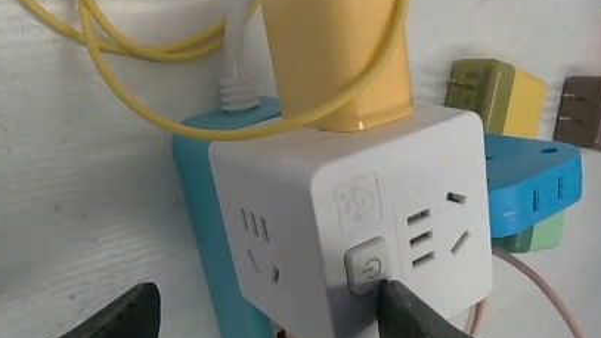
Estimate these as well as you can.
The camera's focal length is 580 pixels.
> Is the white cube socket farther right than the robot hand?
Yep
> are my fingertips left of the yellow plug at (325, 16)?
Yep
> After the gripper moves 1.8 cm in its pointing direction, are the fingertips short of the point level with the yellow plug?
Yep
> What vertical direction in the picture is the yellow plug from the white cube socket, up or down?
up
